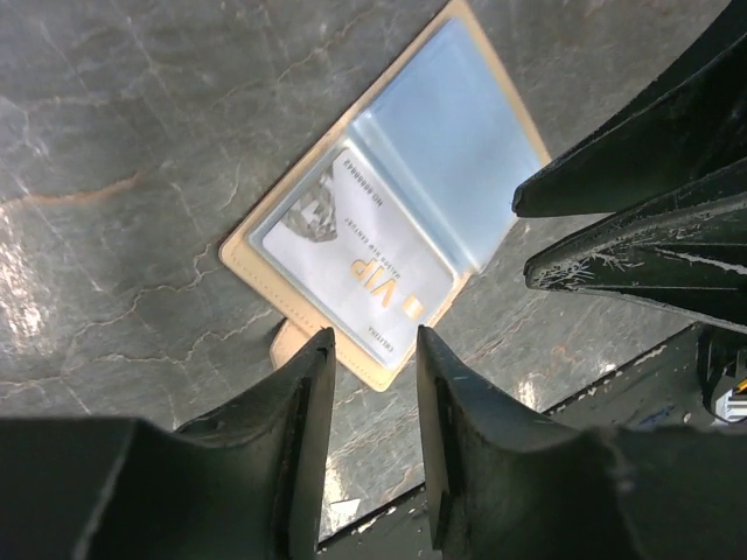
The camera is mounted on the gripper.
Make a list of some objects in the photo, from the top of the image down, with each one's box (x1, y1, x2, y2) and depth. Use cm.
beige cardboard piece: [221, 0, 550, 391], 19.3 cm
light blue card holder: [249, 19, 543, 275], 21.2 cm
white VIP card: [253, 147, 456, 368], 19.6 cm

